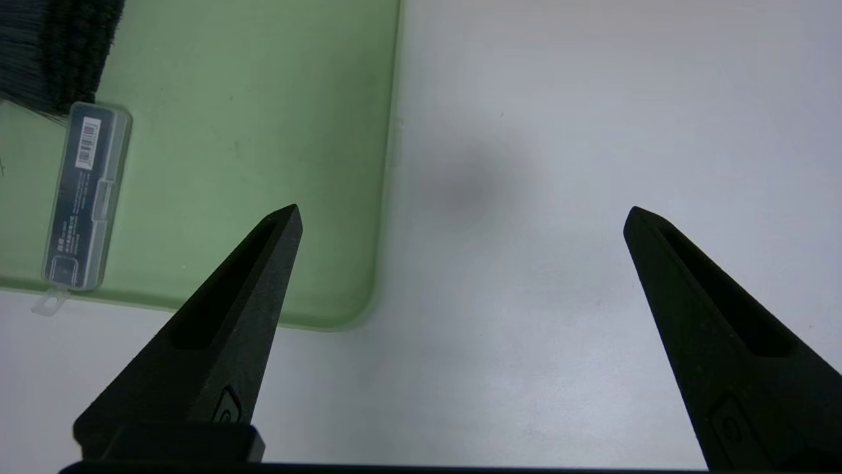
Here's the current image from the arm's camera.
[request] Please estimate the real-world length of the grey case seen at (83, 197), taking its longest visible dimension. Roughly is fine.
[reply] 13 centimeters
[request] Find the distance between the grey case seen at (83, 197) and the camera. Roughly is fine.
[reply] 28 centimeters
